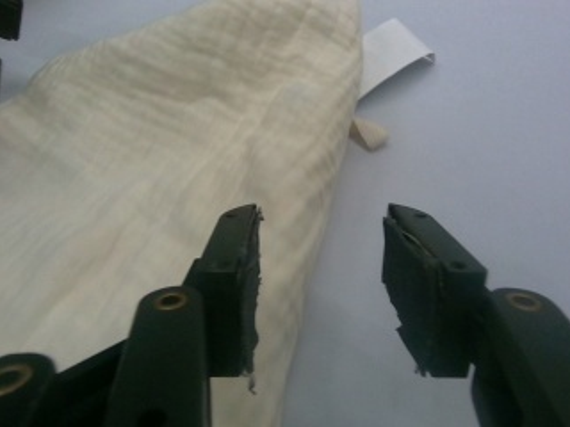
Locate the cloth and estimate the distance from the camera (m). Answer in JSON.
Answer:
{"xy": [145, 169], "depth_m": 0.188}

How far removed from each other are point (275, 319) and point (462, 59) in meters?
0.180

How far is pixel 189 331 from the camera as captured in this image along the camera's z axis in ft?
0.203

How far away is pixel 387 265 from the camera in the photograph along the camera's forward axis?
0.101 meters

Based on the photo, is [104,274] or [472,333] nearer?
[472,333]

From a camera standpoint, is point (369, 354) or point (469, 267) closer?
point (469, 267)

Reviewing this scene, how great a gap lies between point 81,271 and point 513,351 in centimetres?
16.2

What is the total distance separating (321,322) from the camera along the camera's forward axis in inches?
5.66

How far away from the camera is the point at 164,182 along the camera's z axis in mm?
182

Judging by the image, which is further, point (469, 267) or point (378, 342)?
point (378, 342)

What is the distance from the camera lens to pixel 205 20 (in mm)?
202

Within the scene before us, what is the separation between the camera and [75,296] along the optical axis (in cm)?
16.0

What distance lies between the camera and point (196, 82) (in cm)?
20.6

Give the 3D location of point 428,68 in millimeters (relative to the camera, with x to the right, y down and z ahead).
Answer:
(79, -80, 211)

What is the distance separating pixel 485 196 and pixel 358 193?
54 millimetres

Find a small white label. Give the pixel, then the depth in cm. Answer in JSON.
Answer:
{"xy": [394, 54], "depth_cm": 22.0}

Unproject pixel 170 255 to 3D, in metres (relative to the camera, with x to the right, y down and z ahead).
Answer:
(-0.047, 0.017, 0.160)

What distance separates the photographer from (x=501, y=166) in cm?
17.2
